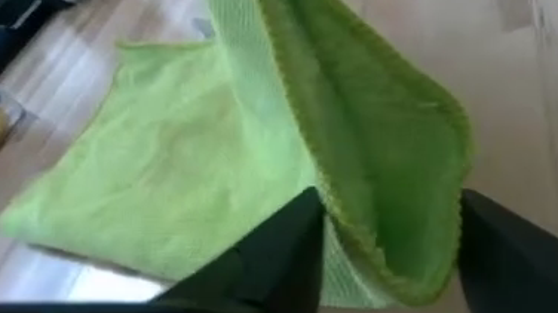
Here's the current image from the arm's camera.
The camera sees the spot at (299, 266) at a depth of 7.6cm.
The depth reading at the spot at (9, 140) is 44.8cm.
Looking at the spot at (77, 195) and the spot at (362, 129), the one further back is the spot at (77, 195).
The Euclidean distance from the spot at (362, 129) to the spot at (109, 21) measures 46.9cm.
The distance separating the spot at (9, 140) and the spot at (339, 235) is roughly 42.3cm.
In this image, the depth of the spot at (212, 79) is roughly 29.2cm.
